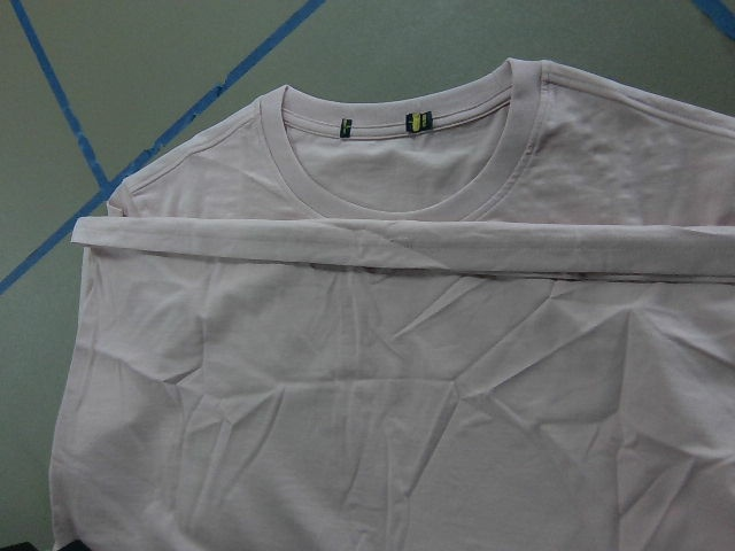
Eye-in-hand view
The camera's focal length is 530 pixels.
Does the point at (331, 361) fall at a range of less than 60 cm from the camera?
Yes
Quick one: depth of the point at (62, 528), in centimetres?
~40.5 cm
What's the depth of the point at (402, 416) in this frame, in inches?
~12.8 in
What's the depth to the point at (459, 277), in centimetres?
~32.0 cm
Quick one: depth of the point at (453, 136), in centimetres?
~32.9 cm
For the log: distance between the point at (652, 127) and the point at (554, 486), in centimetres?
~20.3 cm
